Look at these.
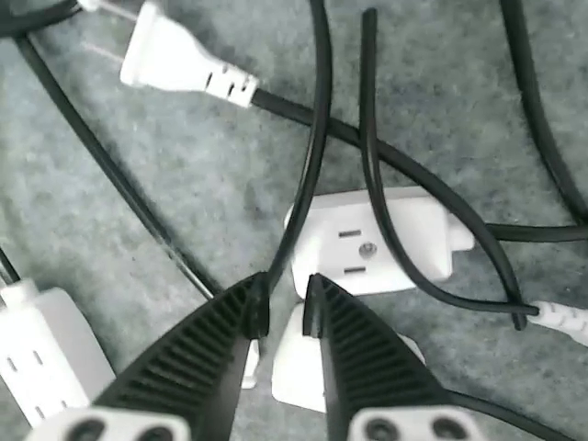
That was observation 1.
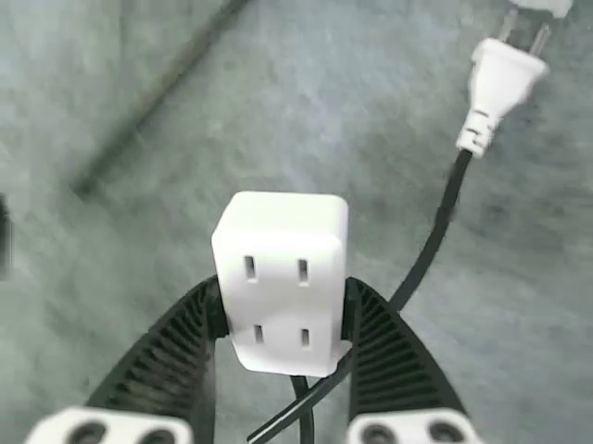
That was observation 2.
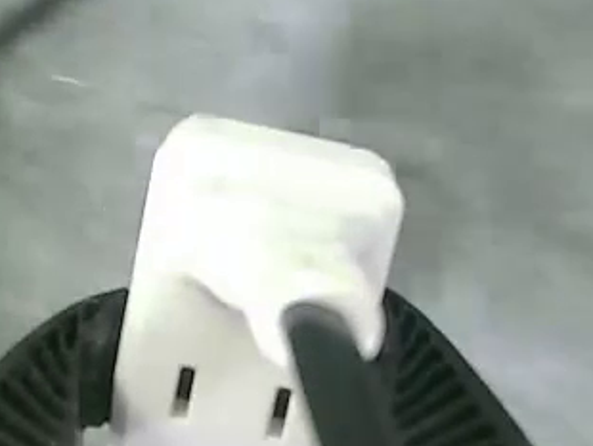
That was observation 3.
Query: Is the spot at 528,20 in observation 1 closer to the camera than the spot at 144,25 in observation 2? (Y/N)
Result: Y
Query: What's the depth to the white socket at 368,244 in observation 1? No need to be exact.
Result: about 129 millimeters
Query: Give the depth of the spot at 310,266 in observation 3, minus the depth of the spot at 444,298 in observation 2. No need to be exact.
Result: -68 millimeters
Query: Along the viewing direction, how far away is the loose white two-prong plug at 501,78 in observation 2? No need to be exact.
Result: about 151 millimeters
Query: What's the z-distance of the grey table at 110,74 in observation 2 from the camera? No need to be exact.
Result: about 176 millimeters
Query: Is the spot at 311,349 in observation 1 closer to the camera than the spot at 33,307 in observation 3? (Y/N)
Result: Y
